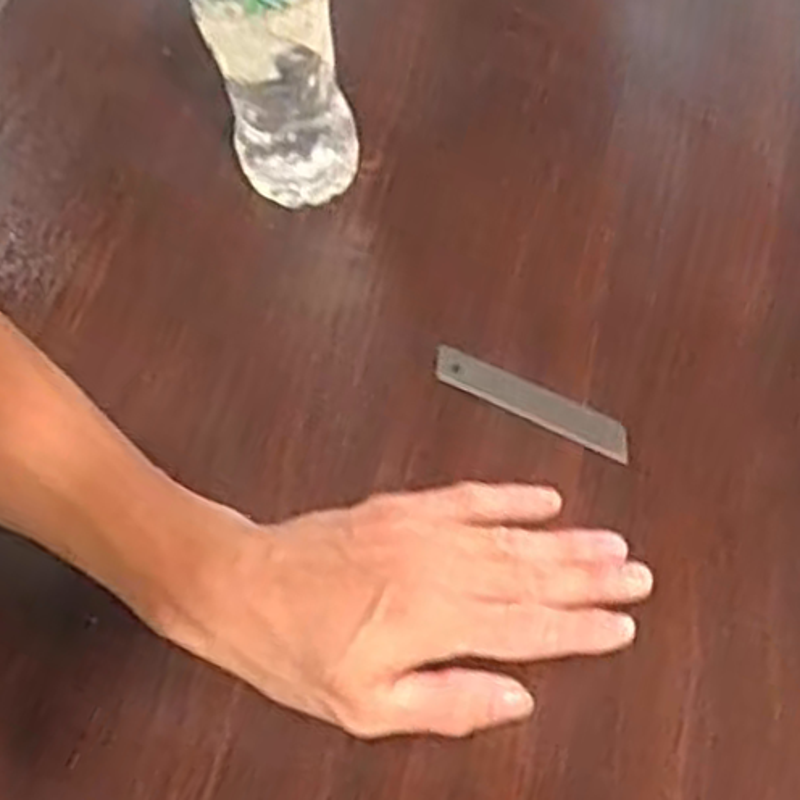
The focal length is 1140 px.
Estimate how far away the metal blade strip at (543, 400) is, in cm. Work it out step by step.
Edges: (434, 357), (628, 446)
Actual size ≈ 9.6 cm
Size in the image = √((628 - 434)² + (446 - 357)²) = 213 px
Depth = focal length × actual size / size in the image = 1140 × 9.6 / 213 = 51.4 cm
